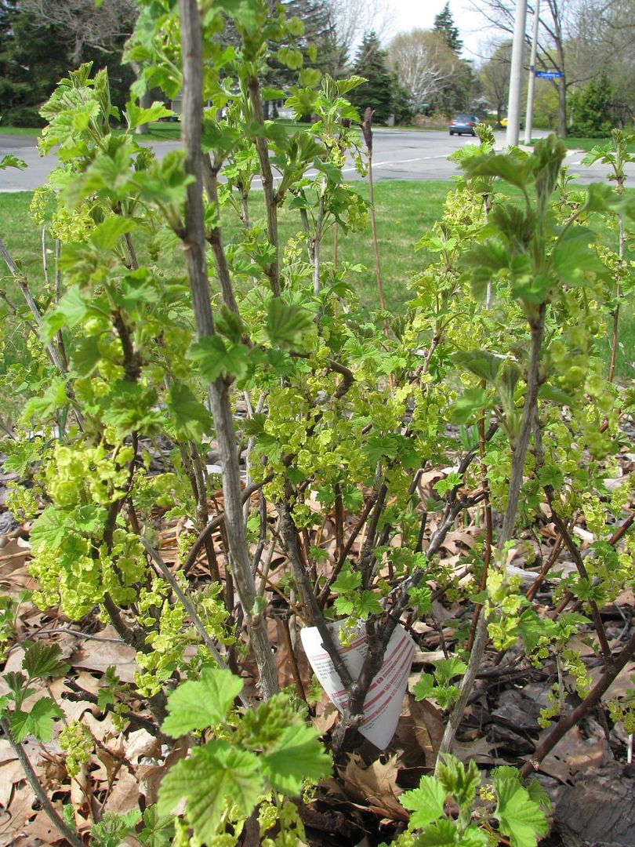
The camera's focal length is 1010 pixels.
Taking depth into account, the thin twig located at (189, 609) and the brown branch located at (507, 521) are 24.0 centimeters apart.
From the image, the width of the green leaf located at (212, 785) is estimated at 6.5 centimeters.
The width across the white plastic tag located at (380, 684) works out to 9.3 centimeters.
Of the brown branch located at (507, 521) and the green leaf located at (212, 785), the one sitting further away is the brown branch.
Checking the thin twig located at (189, 609) against the white plastic tag located at (380, 684), the one with less depth is the thin twig.
